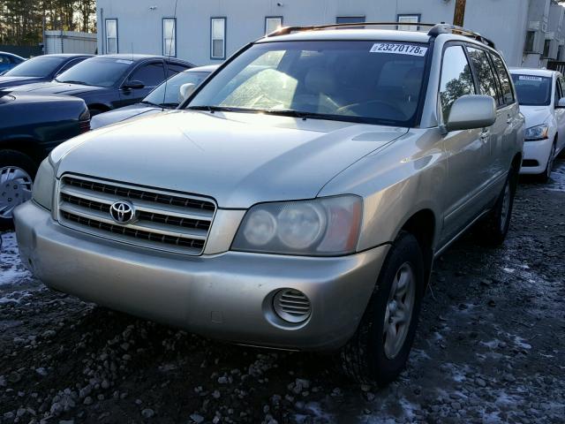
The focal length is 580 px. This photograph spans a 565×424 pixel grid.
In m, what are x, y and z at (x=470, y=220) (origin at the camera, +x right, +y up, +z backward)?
(1.31, -0.06, -4.04)

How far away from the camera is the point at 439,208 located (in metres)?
3.11

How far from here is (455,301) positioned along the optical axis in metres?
4.05

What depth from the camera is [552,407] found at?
109 inches

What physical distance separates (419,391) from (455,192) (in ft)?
3.94

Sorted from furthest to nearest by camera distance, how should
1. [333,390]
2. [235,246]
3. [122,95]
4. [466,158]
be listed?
1. [122,95]
2. [466,158]
3. [333,390]
4. [235,246]

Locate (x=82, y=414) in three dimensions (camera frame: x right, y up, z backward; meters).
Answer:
(-0.88, -0.89, -2.54)

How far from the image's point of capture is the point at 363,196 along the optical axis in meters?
2.37

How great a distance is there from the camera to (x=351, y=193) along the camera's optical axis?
7.72 ft

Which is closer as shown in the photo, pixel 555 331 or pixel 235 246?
pixel 235 246

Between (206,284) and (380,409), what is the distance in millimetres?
1076

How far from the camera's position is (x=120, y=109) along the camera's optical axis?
23.6 feet

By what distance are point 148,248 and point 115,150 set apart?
583 mm

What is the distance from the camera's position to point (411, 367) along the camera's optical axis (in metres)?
3.10

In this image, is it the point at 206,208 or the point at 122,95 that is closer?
the point at 206,208

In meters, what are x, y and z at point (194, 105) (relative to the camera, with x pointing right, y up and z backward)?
(-0.58, 0.71, -3.84)

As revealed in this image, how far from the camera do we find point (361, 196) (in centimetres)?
236

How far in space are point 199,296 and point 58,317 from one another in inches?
63.8

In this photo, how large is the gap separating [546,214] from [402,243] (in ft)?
15.9

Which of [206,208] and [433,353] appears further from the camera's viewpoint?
[433,353]

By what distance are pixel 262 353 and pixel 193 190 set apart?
117 centimetres

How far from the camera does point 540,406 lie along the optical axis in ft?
9.12

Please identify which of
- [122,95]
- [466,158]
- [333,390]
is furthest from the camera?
[122,95]
